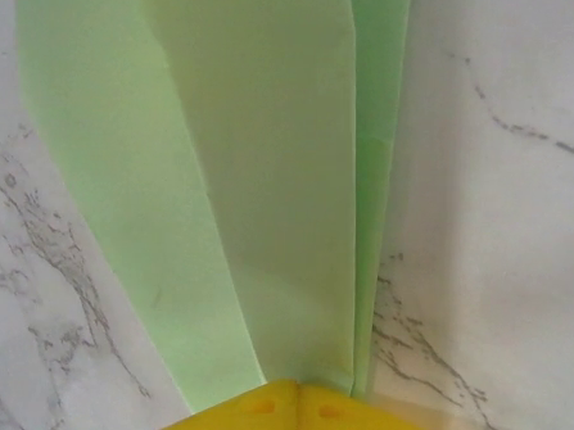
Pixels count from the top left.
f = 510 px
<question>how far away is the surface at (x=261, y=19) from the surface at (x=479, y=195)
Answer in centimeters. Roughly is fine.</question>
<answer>Roughly 5 centimeters in a straight line.</answer>
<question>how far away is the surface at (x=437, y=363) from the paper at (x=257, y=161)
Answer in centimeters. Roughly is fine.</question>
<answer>Roughly 5 centimeters in a straight line.</answer>
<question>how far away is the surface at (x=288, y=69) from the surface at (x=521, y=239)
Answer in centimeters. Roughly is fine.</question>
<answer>Roughly 4 centimeters in a straight line.</answer>
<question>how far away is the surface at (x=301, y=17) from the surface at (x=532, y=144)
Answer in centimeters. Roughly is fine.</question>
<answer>Roughly 4 centimeters in a straight line.</answer>
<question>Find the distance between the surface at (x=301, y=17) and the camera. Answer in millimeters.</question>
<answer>80 millimeters or so.</answer>
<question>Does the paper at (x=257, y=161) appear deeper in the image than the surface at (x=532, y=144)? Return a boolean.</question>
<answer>true</answer>
